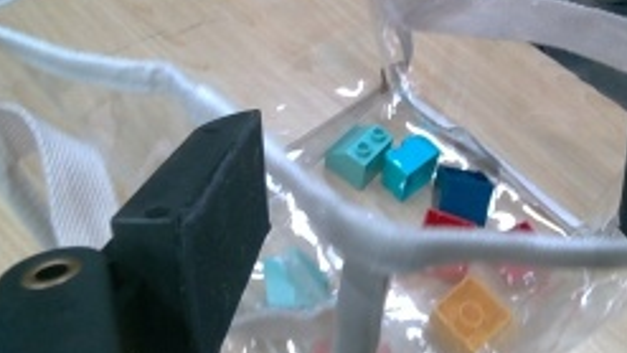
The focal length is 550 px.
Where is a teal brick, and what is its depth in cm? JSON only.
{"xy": [359, 156], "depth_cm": 34.6}
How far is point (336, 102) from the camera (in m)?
0.410
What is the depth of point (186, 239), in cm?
6.5
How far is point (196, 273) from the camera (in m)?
0.068
